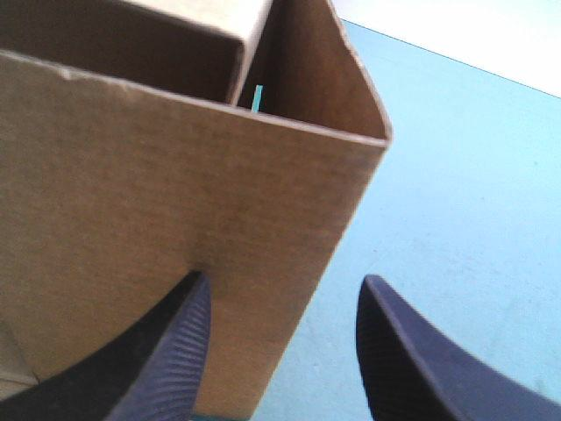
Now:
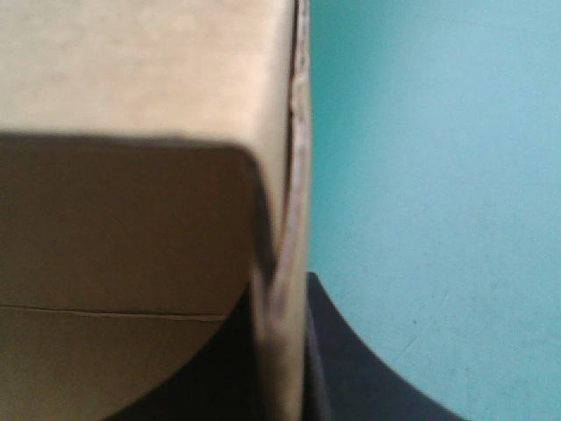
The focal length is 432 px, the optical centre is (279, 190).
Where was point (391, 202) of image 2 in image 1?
hidden
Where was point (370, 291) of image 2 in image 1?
hidden
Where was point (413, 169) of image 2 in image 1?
hidden
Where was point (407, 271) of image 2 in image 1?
[368, 218]
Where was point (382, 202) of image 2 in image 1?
hidden
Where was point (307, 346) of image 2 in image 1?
on the gripper
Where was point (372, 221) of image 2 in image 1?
hidden
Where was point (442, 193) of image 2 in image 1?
[391, 172]
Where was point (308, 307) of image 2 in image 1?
on the gripper
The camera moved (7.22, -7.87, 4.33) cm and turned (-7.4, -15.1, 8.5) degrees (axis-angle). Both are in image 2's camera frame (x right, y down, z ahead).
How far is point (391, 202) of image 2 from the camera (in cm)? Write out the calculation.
In image 1: hidden, so can't triangulate
Depth by eye ≈ 26.7 cm
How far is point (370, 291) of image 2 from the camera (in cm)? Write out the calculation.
In image 1: hidden, so can't triangulate
Depth by eye ≈ 23.7 cm
